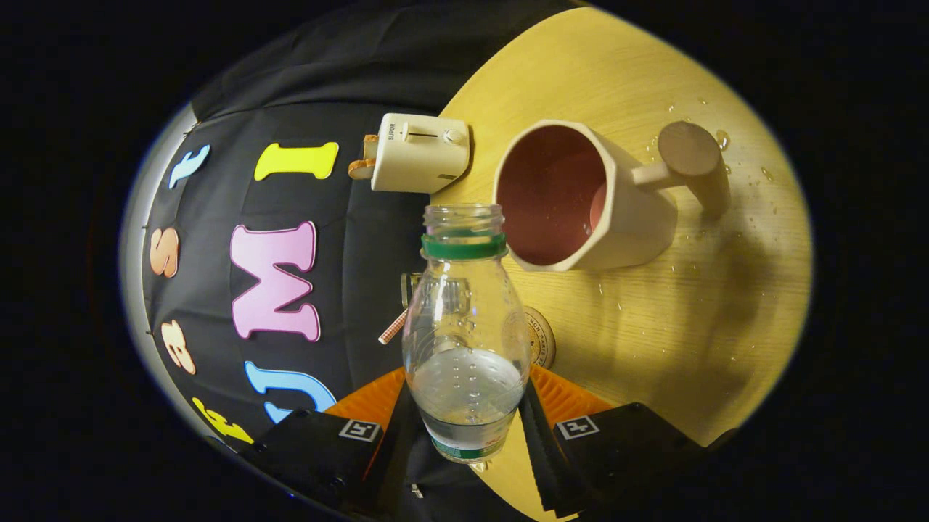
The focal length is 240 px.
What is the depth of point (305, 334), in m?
0.491
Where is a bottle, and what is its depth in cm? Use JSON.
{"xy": [466, 332], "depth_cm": 8.7}
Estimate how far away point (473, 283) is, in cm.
8.8
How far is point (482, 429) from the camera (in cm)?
9.5
